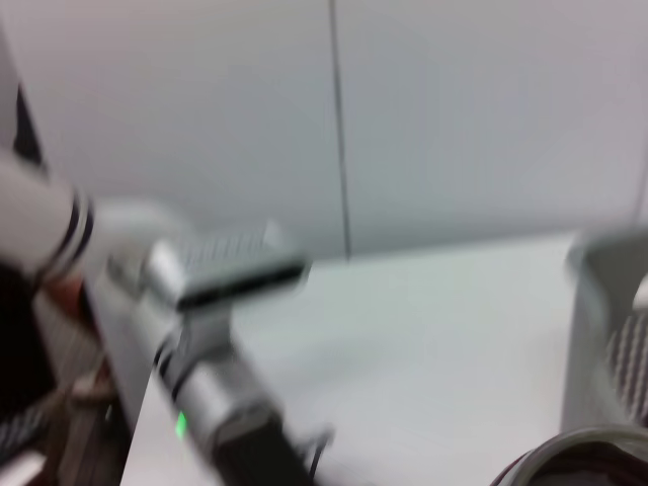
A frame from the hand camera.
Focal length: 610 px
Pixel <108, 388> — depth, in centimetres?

Pixel <108, 388> sits about 160.8 cm away.

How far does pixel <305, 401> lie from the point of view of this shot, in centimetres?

The camera is 57.7 cm from pixel <305, 401>.

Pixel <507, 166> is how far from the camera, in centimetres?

Looks like 75.8 cm.

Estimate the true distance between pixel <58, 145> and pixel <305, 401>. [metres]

Somewhere around 0.450 m.

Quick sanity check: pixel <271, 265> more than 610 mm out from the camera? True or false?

False.

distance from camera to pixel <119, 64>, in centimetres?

It's roughly 69.9 cm from the lens.

